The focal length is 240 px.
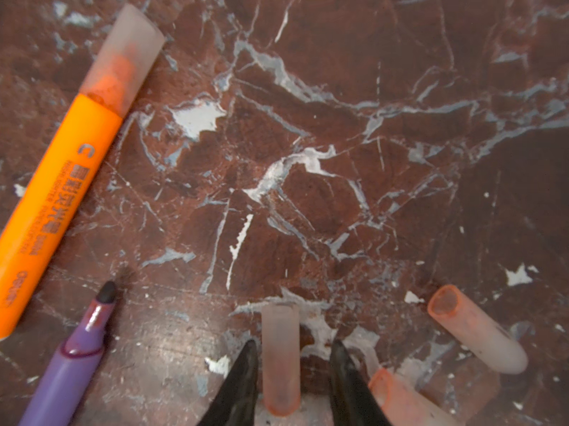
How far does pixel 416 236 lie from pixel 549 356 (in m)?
0.081

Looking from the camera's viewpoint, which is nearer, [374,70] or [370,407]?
[370,407]

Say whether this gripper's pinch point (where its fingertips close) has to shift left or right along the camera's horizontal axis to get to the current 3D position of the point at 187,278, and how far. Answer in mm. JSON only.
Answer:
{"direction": "left", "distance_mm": 43}

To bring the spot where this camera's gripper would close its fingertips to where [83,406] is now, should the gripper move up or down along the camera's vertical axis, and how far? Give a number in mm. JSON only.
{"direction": "down", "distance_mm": 25}

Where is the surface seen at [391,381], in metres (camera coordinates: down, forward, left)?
(0.065, 0.097, -0.044)

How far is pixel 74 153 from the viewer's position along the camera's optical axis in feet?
0.299

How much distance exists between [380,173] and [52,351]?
0.157 m

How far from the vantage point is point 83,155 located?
93 mm

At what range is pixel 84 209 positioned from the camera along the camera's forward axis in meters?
0.103

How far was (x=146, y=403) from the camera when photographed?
103mm

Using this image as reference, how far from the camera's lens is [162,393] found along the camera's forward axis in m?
0.103

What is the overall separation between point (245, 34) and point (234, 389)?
125 millimetres

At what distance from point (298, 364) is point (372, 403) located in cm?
4.6

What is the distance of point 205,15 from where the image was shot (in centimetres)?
10.5

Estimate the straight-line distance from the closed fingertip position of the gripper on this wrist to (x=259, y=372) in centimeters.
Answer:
2.0

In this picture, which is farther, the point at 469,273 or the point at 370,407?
the point at 469,273

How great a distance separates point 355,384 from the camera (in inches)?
2.68

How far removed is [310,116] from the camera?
0.345ft

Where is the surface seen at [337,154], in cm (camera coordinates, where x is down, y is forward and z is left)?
(-2.4, 10.5, -2.3)

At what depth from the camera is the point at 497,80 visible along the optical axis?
0.106m

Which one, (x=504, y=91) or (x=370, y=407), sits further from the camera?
(x=504, y=91)

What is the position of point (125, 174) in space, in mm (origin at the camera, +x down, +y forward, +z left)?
(-15, 104, 67)

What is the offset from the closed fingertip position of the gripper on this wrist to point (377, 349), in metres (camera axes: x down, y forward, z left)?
(0.006, 0.011, -0.040)

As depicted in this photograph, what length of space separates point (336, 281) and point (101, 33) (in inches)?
5.54

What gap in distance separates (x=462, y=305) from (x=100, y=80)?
6.28 inches
